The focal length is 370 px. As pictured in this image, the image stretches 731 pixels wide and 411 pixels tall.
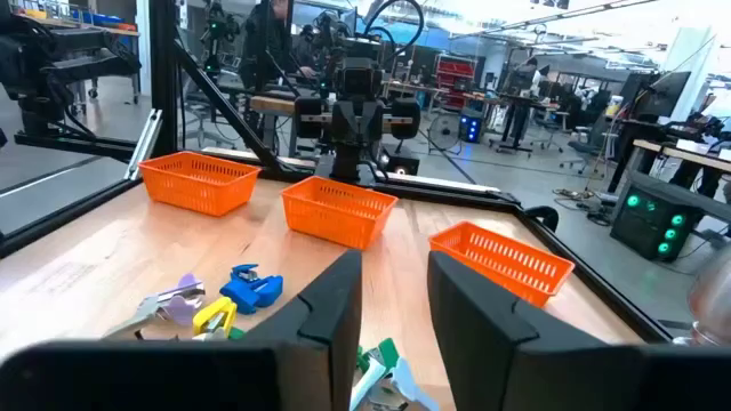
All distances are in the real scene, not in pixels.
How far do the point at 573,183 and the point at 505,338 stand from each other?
4819 mm

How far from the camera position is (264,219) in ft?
1.886

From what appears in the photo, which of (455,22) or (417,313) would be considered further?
(455,22)

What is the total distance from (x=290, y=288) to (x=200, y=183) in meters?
0.230

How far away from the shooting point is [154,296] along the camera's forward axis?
357 millimetres

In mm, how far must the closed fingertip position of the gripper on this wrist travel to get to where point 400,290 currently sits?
355

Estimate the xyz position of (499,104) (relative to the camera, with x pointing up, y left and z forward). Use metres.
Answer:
(1.183, -1.574, 4.301)

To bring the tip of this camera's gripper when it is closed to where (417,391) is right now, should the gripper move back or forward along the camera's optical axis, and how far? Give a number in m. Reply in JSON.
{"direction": "forward", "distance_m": 0.163}

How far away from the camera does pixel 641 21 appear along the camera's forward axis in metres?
3.845

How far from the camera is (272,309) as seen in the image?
37.9cm

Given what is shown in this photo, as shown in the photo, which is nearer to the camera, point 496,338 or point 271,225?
point 496,338

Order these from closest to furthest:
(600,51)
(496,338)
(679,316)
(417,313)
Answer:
1. (496,338)
2. (417,313)
3. (679,316)
4. (600,51)

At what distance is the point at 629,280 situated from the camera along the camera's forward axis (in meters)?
2.466

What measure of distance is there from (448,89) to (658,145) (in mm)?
2038

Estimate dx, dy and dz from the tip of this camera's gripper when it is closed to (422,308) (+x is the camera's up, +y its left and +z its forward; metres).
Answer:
(-0.099, -0.056, 0.315)

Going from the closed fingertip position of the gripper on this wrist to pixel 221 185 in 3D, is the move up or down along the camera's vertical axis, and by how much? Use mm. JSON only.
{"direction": "up", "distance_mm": 48}

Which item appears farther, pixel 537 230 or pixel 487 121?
pixel 487 121

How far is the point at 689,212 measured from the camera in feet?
9.161

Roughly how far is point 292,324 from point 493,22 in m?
4.792

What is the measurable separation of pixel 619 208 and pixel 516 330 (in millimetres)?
3864

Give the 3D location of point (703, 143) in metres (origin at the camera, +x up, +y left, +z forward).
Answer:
(0.537, -2.891, 3.135)

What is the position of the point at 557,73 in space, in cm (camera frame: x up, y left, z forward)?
(152.1, -222.2, 422.5)

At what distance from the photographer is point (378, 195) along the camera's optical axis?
0.600m

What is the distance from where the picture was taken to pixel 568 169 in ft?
15.176

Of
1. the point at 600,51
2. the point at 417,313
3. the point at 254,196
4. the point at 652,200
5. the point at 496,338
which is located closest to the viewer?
the point at 496,338

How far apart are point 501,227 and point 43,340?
26.16 inches

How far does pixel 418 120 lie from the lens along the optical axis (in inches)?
23.10
